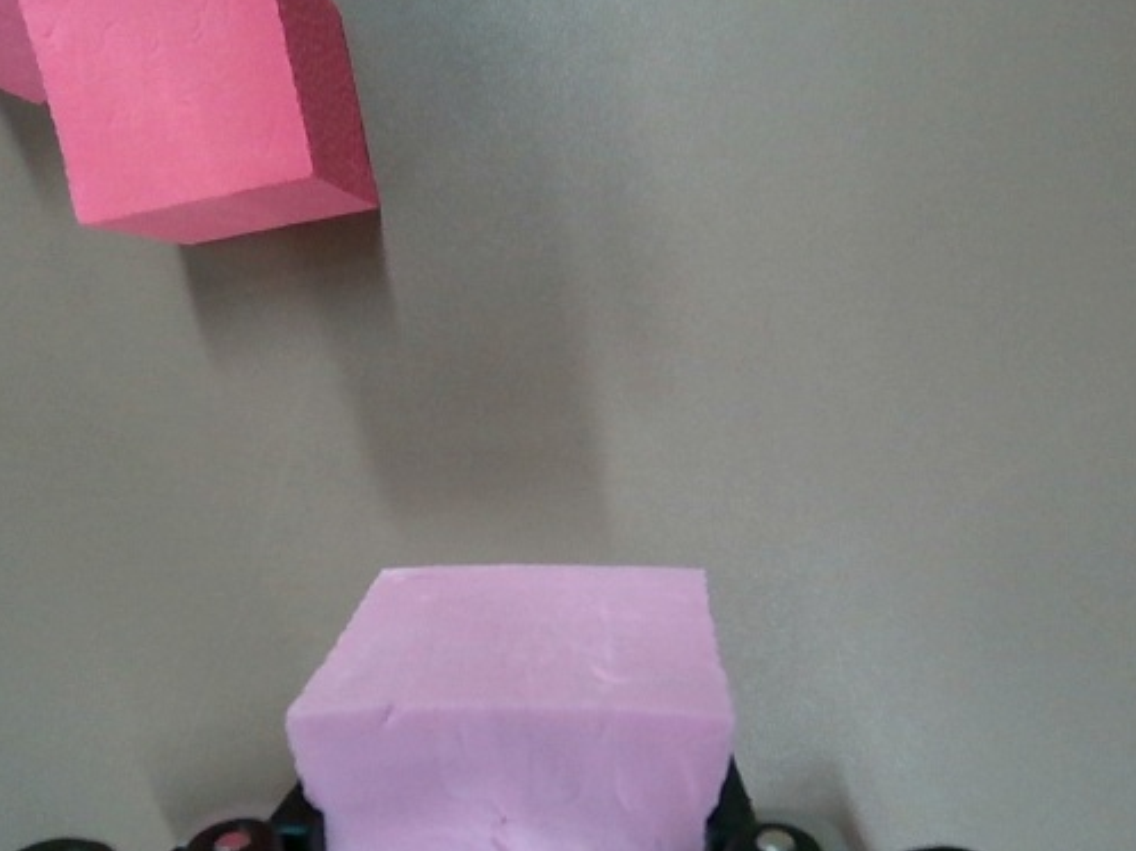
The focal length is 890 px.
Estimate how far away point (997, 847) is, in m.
0.293
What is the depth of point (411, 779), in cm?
12.0
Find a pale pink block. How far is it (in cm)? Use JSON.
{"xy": [512, 733], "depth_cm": 11.9}
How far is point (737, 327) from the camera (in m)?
0.271
